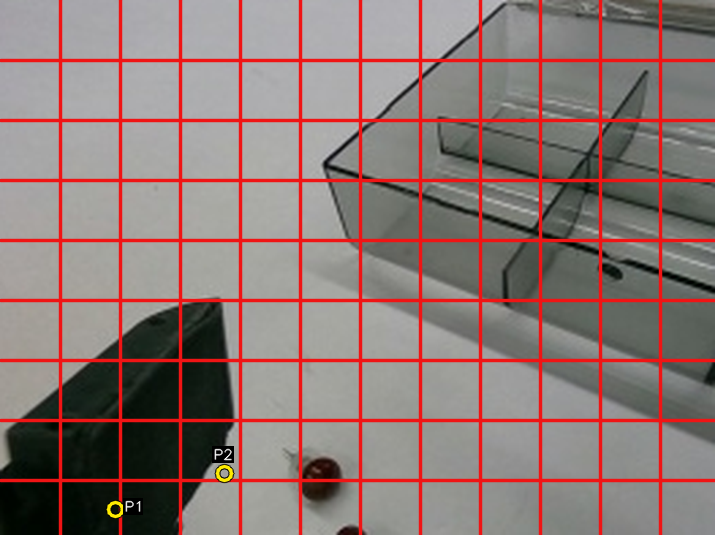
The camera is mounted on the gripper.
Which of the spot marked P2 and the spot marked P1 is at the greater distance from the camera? spot marked P2
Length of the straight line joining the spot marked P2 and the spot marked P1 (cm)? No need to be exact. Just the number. 11
